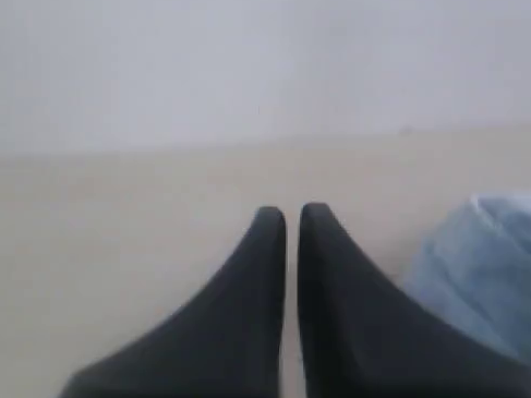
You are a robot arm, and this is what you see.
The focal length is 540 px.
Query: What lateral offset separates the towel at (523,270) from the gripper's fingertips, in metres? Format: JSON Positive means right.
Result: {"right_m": 0.188}
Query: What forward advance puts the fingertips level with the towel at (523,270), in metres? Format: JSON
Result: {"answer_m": 0.273}
